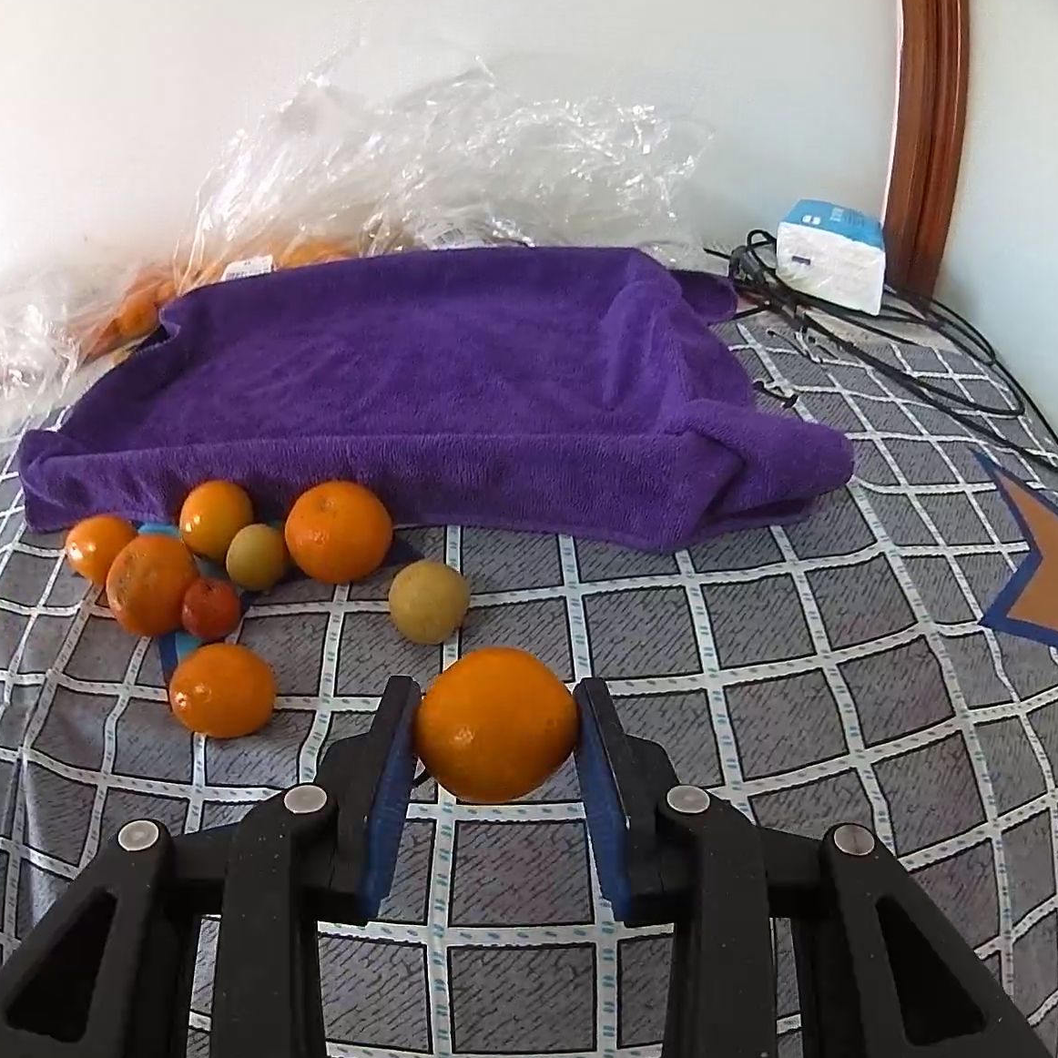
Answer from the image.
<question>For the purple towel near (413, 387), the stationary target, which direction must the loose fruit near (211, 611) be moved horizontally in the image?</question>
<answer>right</answer>
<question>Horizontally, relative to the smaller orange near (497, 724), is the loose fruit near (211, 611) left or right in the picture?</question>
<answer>left</answer>
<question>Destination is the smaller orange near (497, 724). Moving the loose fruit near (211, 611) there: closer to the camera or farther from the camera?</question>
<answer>closer</answer>
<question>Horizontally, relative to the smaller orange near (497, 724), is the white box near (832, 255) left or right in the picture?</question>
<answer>right</answer>
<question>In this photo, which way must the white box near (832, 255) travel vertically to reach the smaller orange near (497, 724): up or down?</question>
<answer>down</answer>
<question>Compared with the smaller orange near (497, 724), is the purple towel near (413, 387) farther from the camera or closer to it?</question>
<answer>farther</answer>
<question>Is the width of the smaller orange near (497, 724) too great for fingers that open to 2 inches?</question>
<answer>no</answer>
